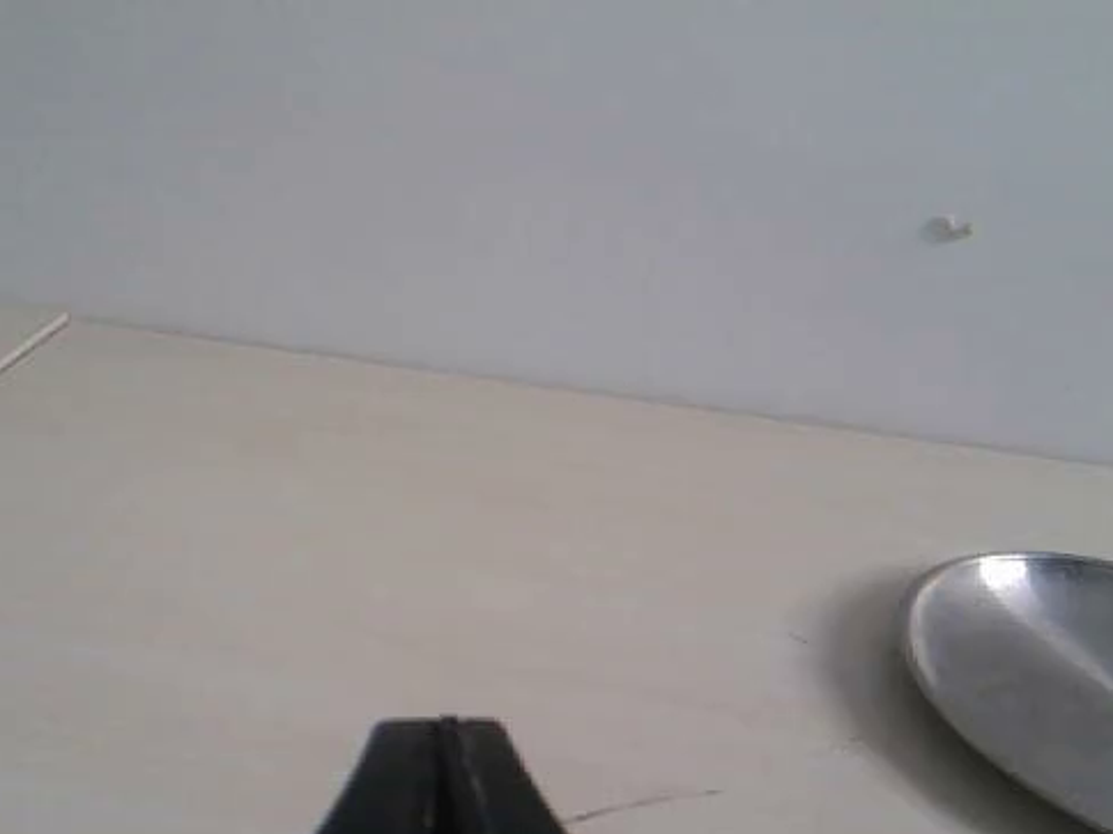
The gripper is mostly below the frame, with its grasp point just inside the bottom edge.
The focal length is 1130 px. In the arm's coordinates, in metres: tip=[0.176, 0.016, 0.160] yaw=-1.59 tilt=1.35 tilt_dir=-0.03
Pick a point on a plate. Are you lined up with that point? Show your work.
Plate: at (1061, 685)
Where the gripper would land if it went straight down: below the picture
Offset right in the picture ≈ 0.268 m
Offset up in the picture ≈ 0.268 m
Picture right, in the arm's axes = (cos(yaw), sin(yaw)) = (cos(-1.59), sin(-1.59)) = (-0.019, -1.000)
Picture up, in the arm's axes = (-sin(yaw), cos(yaw)) = (1.000, -0.019)
Move = offset right × picture right + offset up × picture up = 0.268 × (-0.019, -1.000) + 0.268 × (1.000, -0.019) = (0.263, -0.273) m
Target = tip + move = (0.176, 0.016) + (0.263, -0.273) = (0.439, -0.257) m
Distance to move = √(0.263² + (-0.273)²) = 0.379 m
Lined up (within 0.02 m)? 0.379 ≥ 0.02, so no
